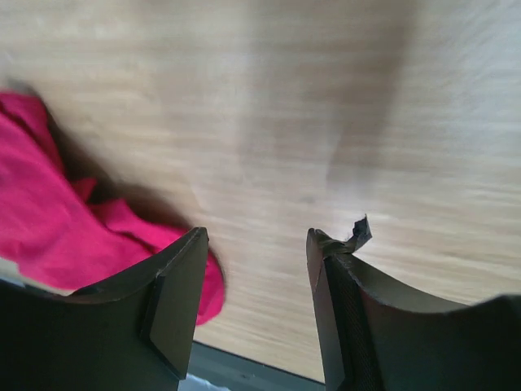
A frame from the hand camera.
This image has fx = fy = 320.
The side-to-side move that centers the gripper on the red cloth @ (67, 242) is 5.1 inches to the left.
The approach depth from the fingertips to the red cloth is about 1.3 inches.
